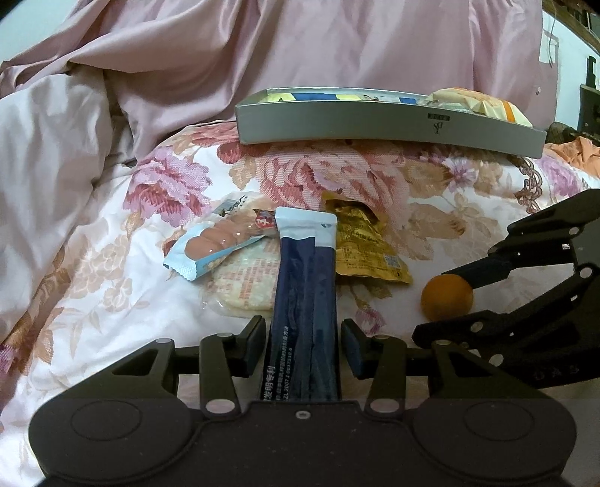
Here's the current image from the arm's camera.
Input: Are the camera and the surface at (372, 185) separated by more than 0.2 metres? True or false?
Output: true
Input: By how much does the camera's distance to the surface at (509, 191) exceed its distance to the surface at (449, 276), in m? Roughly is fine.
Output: about 0.10 metres
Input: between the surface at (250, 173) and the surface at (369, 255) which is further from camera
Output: the surface at (250, 173)
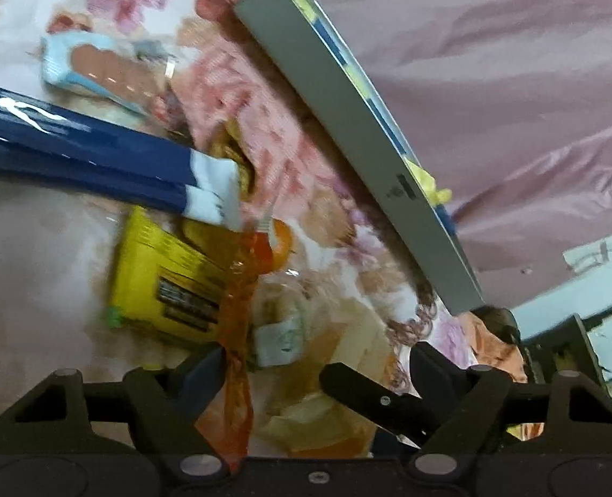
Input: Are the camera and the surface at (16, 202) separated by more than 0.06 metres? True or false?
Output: true
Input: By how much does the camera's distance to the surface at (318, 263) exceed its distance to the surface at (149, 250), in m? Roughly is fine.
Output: about 0.16 metres
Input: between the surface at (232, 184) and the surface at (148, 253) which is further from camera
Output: the surface at (232, 184)
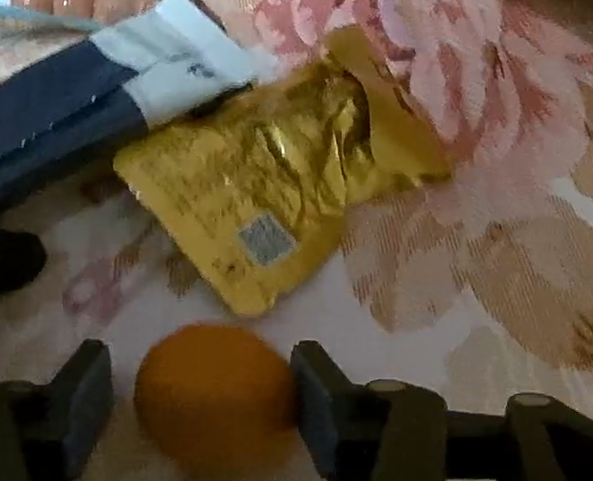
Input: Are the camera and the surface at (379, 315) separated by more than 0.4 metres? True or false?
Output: false
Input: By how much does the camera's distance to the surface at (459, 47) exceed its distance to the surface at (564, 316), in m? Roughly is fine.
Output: about 0.04 metres
